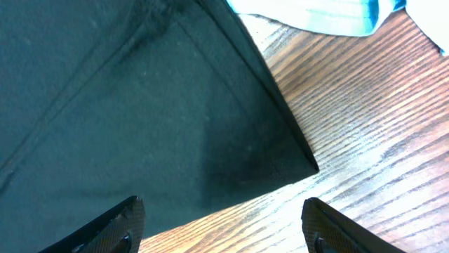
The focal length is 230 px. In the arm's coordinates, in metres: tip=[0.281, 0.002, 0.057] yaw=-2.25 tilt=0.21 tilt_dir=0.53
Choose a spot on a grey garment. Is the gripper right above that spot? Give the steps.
Grey garment: at (145, 114)
Where the gripper would land: (241, 143)
Error right in the image: about -0.070 m
Error up in the image: about 0.015 m
Image right, in the arm's axes = (cos(yaw), sin(yaw)) = (cos(-2.25), sin(-2.25)) = (-0.628, -0.778)
Image up, in the arm's axes = (-sin(yaw), cos(yaw)) = (0.778, -0.628)
Move = error right * image right + error up * image up = -0.070 * (-0.628, -0.778) + 0.015 * (0.778, -0.628) = (0.056, 0.045) m
Goal = tip + move = (0.281, 0.002) + (0.056, 0.045) = (0.337, 0.047) m
Length of the move = sqrt(0.056^2 + 0.045^2) = 0.072 m
Lined up (within 0.02 m)? 0.072 >= 0.02, so no
